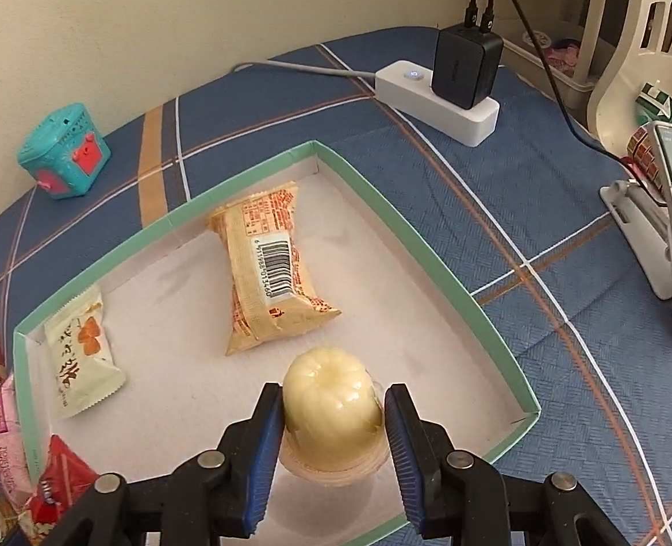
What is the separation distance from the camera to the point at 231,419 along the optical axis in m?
0.18

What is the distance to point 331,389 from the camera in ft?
0.33

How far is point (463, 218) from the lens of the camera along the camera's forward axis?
24.0 cm

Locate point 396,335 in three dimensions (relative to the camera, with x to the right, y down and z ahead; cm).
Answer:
(3.5, 3.6, 20.0)

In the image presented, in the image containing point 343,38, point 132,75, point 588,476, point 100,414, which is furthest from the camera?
point 343,38

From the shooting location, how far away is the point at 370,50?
1.280 feet

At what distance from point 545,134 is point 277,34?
0.34m

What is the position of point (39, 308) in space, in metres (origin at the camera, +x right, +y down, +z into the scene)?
(-0.233, 0.023, 0.204)

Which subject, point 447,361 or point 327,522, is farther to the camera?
point 447,361

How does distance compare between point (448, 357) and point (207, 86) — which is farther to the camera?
point (207, 86)

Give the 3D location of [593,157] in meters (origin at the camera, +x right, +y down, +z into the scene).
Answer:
(0.255, -0.120, 0.269)

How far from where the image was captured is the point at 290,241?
19.7 centimetres

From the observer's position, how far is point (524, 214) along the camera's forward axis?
0.781ft

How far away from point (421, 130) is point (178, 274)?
0.776 ft

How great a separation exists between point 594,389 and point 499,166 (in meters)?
0.19

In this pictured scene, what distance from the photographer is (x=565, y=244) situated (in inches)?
8.73

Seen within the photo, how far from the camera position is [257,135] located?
12.03 inches

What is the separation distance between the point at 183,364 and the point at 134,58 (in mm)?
378

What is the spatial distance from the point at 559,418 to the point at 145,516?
0.21 metres

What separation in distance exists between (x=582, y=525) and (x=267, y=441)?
0.08m

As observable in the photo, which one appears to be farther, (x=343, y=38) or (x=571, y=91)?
(x=343, y=38)

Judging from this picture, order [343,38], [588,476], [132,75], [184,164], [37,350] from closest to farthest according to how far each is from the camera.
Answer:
1. [588,476]
2. [37,350]
3. [184,164]
4. [132,75]
5. [343,38]

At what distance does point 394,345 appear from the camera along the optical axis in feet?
0.65
